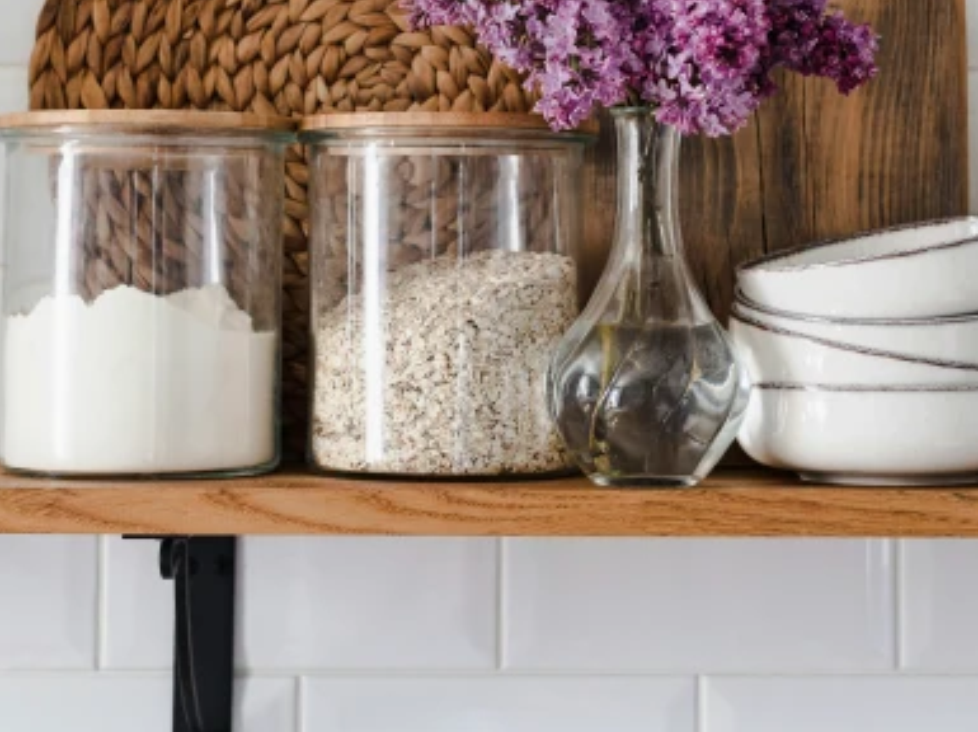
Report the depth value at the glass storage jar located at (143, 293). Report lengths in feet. around 5 feet
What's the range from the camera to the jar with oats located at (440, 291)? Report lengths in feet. around 5 feet
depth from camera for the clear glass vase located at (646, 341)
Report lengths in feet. around 5 feet
